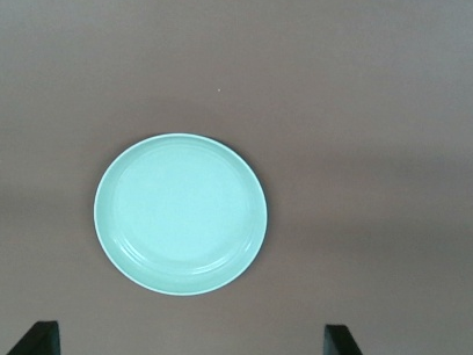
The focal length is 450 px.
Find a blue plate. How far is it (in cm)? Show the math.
Position in the image: (180, 204)
Edge pixels: (94, 214), (266, 214)
Size in pixels = 266 − 94 = 172 px
Physical size ≈ 19.8 cm
Distance from the camera = focal length × physical size / size in pixels = 450 × 19.8 / 172 = 51.8 cm
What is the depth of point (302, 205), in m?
0.534
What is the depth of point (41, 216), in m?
0.544
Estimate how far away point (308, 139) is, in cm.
51.3
